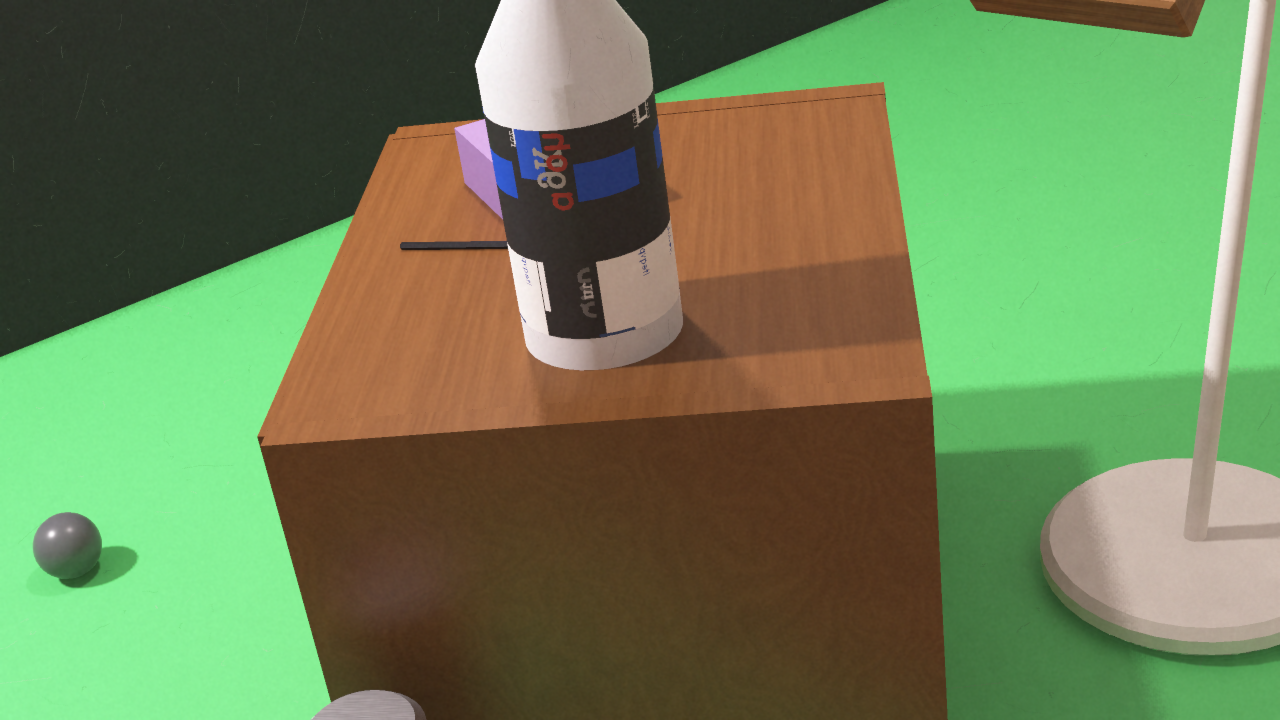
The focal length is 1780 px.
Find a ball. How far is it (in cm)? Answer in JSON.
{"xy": [67, 545], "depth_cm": 104.9}
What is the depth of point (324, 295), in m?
0.82
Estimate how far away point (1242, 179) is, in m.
0.87
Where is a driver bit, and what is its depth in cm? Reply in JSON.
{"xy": [454, 245], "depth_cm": 84.4}
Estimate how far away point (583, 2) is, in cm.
67.3
